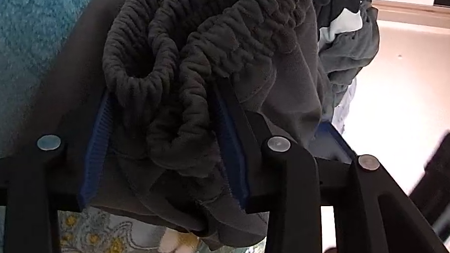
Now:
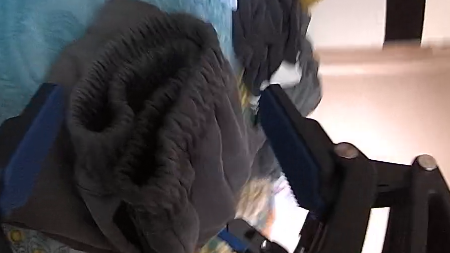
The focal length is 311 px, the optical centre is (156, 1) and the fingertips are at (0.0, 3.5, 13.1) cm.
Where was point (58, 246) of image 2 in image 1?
[98, 212]
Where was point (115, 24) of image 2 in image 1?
out of view
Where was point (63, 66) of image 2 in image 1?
out of view
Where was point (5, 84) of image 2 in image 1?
[40, 12]
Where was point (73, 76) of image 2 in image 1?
out of view
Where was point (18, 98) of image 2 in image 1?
[58, 30]
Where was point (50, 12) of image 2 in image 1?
out of view
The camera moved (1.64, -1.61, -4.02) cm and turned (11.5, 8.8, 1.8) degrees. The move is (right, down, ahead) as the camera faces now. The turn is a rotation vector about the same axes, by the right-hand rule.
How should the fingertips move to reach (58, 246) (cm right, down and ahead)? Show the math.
Same point in image 1: (98, 212)
Lens distortion: too large to triangulate
Depth by eye ≈ 16.7 cm
Right of the camera ≈ -7.2 cm
Down from the camera ≈ 18.1 cm
From the fingertips = (right, down, depth) − fingertips = (-7.2, 18.1, 16.7) − (0.0, 3.5, 13.1) = (-7.2, 14.6, 3.6) cm
Between the fingers? no
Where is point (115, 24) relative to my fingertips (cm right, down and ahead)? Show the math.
Same point in image 1: out of view, so can't triangulate
Depth by eye ≈ 23.3 cm
Right of the camera = (x − centre x) × depth / focal length = (115 − 156) × 23.3 / 311 = -3.1 cm
Down from the camera = (y − centre y) × depth / focal length = (24 − 1) × 23.3 / 311 = 1.7 cm
From the fingertips = (right, down, depth) − fingertips = (-3.1, 1.7, 23.3) − (0.0, 3.5, 13.1) = (-3.1, -1.8, 10.2) cm
Between the fingers? no
